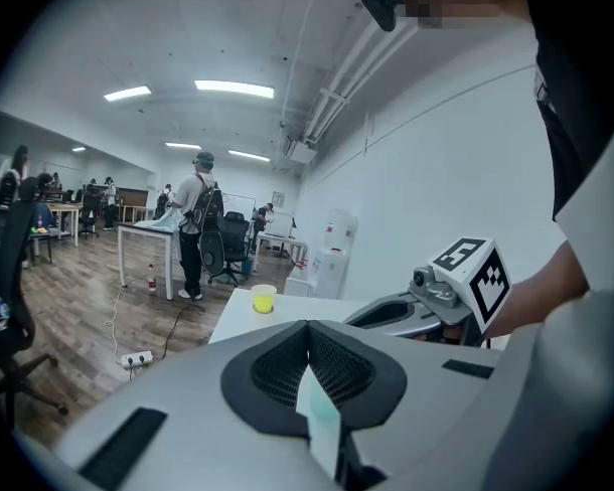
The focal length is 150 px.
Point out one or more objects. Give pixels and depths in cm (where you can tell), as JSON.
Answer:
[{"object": "pale teal strip", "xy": [319, 419]}, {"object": "yellow cup", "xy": [264, 299], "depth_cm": 42.2}, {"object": "person", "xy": [195, 232], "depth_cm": 138.3}]

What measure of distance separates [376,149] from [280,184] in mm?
4050

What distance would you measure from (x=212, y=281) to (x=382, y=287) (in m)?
2.28

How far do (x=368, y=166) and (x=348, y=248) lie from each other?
943 millimetres

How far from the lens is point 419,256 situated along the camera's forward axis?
0.84m

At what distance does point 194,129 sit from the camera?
3.23 m

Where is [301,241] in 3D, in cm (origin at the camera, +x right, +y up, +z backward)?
(-12.4, 8.0, -340.1)

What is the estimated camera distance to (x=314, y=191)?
3369mm

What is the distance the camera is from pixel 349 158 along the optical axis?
6.476 ft

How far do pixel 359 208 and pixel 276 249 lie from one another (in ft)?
13.08

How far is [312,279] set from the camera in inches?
66.31

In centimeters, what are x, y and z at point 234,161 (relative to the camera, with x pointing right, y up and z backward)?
(-247.6, 287.9, -450.7)

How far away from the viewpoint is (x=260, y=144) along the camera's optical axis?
4.18 metres

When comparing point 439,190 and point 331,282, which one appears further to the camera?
point 331,282

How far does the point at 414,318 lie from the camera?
0.401ft

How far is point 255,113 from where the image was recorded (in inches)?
108.37

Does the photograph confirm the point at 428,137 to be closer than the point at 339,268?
Yes

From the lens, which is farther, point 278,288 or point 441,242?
point 278,288
